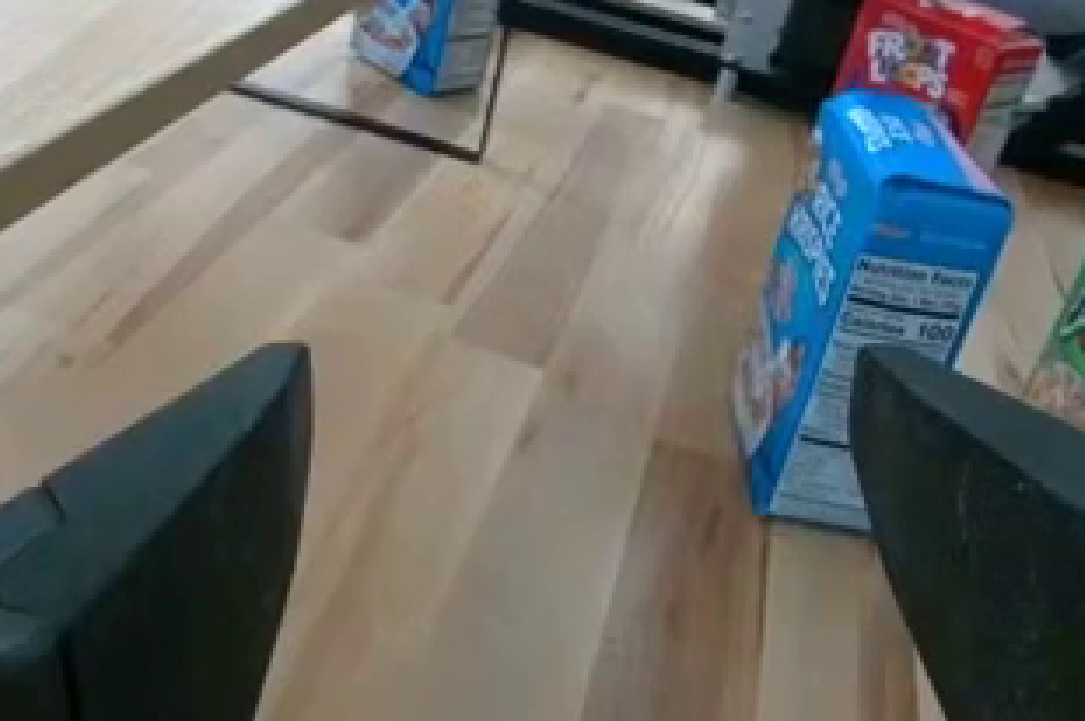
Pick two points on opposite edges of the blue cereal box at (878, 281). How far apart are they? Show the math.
Real span ≈ 13.6 cm
Edges: (800, 517), (935, 112)
Span in the image = √((935 - 800)² + (517 - 112)²) = 427 px
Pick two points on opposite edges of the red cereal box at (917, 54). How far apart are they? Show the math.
Real span ≈ 8.1 cm
Edges: (856, 28), (1020, 99)
Span in the image = √((1020 - 856)² + (99 - 28)²) = 179 px
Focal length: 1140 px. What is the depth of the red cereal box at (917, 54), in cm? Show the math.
Depth = focal length · real span / span in the image = 1140 · 8.1 / 179 = 51.6 cm
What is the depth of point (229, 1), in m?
0.27
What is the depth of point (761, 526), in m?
0.37
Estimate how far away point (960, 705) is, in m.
0.09
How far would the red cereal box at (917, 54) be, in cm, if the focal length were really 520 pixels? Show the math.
Depth = focal length · real span / span in the image = 520 · 8.1 / 179 = 23.5 cm
